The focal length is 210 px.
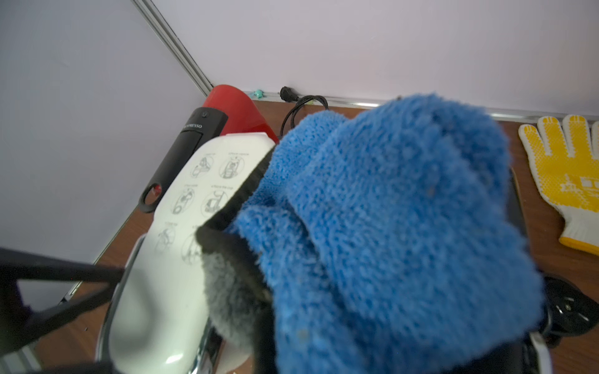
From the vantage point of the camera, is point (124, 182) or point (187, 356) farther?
point (124, 182)

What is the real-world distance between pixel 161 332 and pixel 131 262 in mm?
61

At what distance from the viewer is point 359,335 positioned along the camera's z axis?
1.75 inches

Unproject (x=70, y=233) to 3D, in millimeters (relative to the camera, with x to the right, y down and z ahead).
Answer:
(-576, 103, 507)

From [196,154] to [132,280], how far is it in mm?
108

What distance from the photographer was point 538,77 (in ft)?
1.11

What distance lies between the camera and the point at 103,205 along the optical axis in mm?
548

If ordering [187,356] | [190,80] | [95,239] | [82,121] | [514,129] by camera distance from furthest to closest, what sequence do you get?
[190,80] → [95,239] → [82,121] → [514,129] → [187,356]

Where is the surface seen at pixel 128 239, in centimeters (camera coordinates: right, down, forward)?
(-44.5, 11.8, 51.7)

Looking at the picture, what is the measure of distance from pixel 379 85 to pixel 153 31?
2.024ft

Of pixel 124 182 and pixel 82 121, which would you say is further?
pixel 124 182

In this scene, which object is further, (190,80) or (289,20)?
(190,80)

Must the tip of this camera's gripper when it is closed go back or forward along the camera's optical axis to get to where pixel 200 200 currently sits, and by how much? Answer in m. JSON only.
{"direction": "forward", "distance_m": 0.069}

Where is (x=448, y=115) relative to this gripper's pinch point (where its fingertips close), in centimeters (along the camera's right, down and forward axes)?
(3.1, -6.6, -4.7)

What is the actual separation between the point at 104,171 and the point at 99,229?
0.475 feet

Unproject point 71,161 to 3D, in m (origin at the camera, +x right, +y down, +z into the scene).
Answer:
(-0.545, -0.058, 0.482)

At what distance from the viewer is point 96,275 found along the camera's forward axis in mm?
151

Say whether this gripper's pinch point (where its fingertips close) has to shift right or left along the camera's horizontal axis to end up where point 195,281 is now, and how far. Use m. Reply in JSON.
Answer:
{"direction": "left", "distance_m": 0.073}

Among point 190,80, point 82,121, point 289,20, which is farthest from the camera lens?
point 190,80

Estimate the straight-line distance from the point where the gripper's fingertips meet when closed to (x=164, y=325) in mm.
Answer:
99

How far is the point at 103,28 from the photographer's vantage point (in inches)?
19.09

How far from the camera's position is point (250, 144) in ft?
0.62

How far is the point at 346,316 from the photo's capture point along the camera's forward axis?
4.5 cm

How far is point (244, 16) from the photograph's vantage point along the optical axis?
0.46 m

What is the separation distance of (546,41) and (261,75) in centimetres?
56.4

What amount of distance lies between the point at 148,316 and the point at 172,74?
0.70 m

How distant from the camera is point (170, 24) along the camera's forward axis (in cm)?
56.9
